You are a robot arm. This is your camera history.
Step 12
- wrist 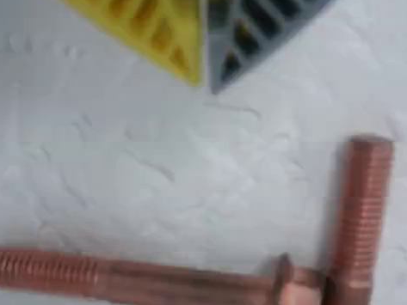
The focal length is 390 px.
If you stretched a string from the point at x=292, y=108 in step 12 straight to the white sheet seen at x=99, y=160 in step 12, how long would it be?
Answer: Around 7.5 centimetres
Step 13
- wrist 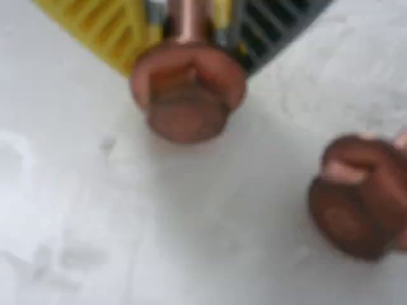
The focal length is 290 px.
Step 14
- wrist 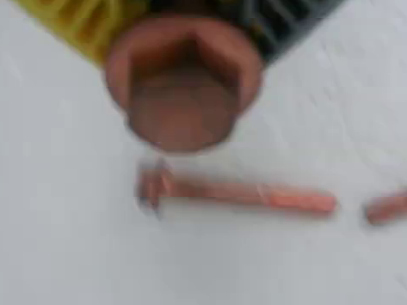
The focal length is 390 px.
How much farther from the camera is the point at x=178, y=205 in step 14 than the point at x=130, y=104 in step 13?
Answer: 18.4 centimetres
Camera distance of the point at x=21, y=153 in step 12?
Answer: Around 14.6 centimetres
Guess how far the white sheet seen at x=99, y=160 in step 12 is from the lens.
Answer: Around 14.6 centimetres
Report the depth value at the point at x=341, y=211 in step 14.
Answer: Around 29.0 centimetres
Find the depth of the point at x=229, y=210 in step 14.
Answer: Around 29.5 centimetres
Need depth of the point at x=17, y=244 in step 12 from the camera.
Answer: Around 14.7 centimetres
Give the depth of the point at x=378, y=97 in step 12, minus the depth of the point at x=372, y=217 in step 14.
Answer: -14.0 centimetres
